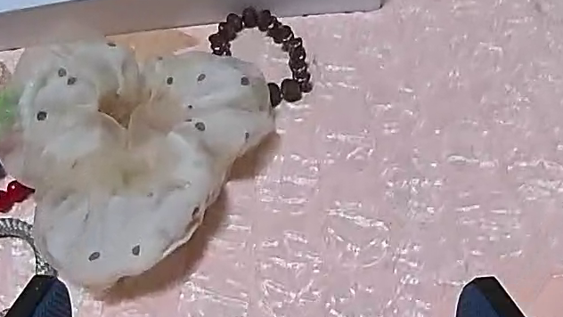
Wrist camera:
The empty white tray near [160, 10] and the cream dotted scrunchie near [128, 147]: distance in cm? Roughly is fine. Number only.
13
How far should the jaws open to grab the cream dotted scrunchie in cm? Roughly is fine. Number only.
11
Tell me which of the cream dotted scrunchie and the empty white tray is more distant from the lens.
empty white tray
